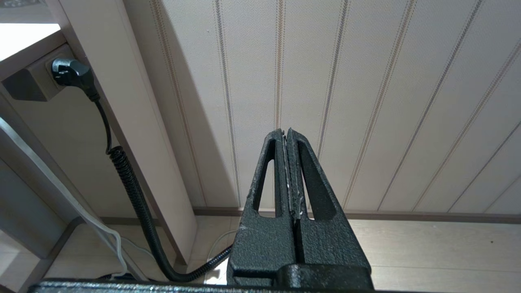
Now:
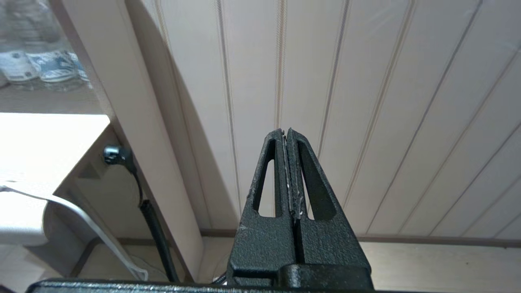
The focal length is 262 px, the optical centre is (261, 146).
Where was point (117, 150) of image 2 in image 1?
[69, 63]
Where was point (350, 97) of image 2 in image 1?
[368, 15]
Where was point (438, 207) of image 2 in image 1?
[465, 171]
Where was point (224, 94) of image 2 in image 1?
[213, 16]
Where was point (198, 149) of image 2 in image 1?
[184, 97]
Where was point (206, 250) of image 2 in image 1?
[199, 229]
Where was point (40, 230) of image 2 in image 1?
out of view
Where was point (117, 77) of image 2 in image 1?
out of view
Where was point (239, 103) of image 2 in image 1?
[231, 29]
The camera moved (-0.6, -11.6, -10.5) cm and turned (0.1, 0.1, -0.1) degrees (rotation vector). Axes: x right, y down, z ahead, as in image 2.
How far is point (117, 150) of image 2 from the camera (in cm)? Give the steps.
Same point in image 1: (69, 63)
Lens distortion: small
Without the rotation = (69, 63) rotated by (-0.1, -0.1, 0.1) degrees = (69, 63)
Disparity in y = 63 − 150 = -87 px
Pixels from centre = 63 − 146 = -83 px
Depth = (focal length × move down − pixels from centre × move ahead) / disparity = (262 × (-11.6) − (-83) × (-10.5)) / (-87) = (-3039.2 − 871.5) / (-87) = -3910.7 / (-87) = 45.0 cm
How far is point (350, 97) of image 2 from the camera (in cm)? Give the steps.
Same point in image 1: (368, 15)
Lens distortion: small
Without the rotation = (368, 15) rotated by (-0.1, -0.1, 0.1) degrees = (368, 16)
Disparity in y = 16 − 97 = -81 px
Pixels from centre = 16 − 146 = -130 px
Depth = (focal length × move down − pixels from centre × move ahead) / disparity = (262 × (-11.6) − (-130) × (-10.5)) / (-81) = (-3039.2 − 1365) / (-81) = -4404.2 / (-81) = 54.4 cm
